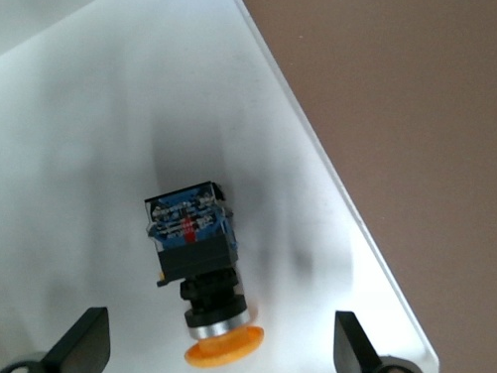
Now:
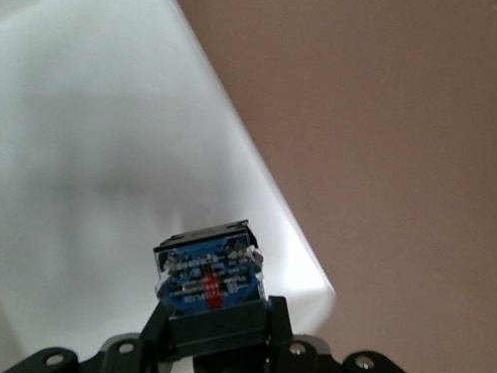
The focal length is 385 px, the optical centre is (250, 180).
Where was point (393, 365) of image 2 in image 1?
on the gripper
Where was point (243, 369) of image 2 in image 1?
moved
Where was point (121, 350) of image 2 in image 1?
on the gripper
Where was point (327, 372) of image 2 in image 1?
on the gripper
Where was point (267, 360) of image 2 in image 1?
moved
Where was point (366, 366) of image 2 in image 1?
on the gripper
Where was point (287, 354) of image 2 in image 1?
on the gripper
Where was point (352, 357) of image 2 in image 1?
on the gripper
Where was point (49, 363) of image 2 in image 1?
on the gripper
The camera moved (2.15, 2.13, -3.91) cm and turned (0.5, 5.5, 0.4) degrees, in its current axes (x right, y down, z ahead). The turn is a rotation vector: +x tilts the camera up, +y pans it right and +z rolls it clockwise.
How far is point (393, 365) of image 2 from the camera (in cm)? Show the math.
In image 1: it moves with the camera, so can't triangulate
Depth: about 10.6 cm
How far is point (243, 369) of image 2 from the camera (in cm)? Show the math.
In image 1: it moved, so can't triangulate
Depth: about 13.5 cm
